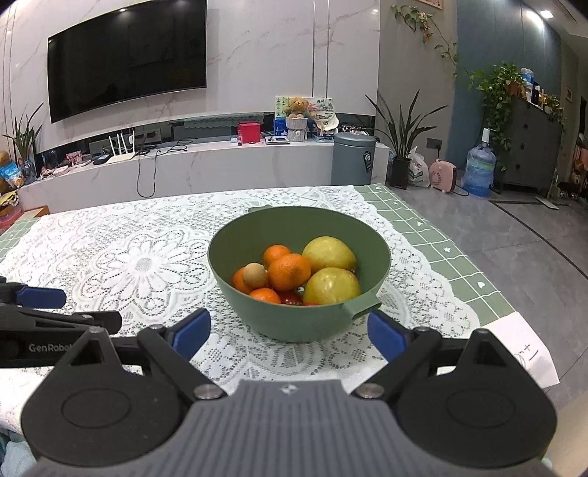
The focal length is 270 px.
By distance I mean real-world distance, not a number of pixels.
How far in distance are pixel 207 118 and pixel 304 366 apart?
1.851m

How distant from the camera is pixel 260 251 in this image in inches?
14.71

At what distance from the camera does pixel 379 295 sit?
13.61 inches

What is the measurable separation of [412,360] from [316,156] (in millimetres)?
1718

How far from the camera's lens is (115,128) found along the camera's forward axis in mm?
1527

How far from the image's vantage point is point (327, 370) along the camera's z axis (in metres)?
0.253

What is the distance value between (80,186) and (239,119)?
3.971 ft

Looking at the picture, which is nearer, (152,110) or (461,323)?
(461,323)

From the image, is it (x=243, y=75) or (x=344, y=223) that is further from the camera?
(x=243, y=75)

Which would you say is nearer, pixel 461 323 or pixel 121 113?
pixel 461 323

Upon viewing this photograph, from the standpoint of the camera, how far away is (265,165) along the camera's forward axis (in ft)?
5.410

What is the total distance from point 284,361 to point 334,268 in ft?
0.368

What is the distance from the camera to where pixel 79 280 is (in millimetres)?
352

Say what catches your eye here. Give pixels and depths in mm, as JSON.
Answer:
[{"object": "green bowl", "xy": [257, 235], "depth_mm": 367}]

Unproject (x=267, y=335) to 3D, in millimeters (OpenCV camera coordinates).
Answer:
(-22, 88, 265)

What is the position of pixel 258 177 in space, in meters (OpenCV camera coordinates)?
(-0.196, -0.439, 1.680)

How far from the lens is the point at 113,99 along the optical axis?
1354 mm

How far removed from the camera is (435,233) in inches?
19.33
